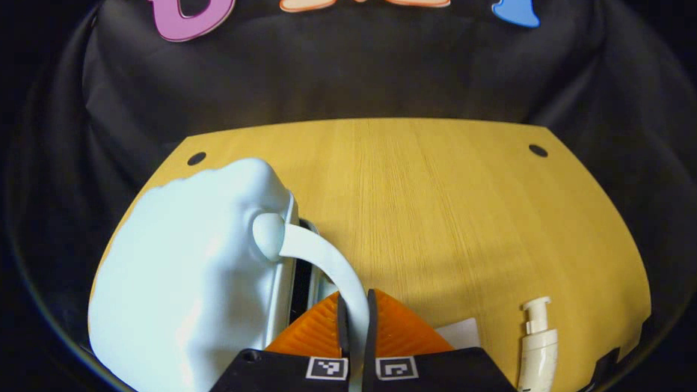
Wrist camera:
<question>Measured from the camera, is the curved handle seen at 331,264 farther than the flat white sachet seen at 460,332? Return a boolean.</question>
<answer>False</answer>
<question>Measured from the camera, is the pale blue suitcase seen at 182,280 farther than the desk seen at 436,213? Return a boolean.</question>
<answer>False</answer>
<question>Measured from the camera, is pixel 182,127 farther than pixel 191,66? Return a boolean.</question>
<answer>True</answer>
<question>Measured from the camera, is pixel 520,246 farther than pixel 326,94? Return a boolean.</question>
<answer>False</answer>
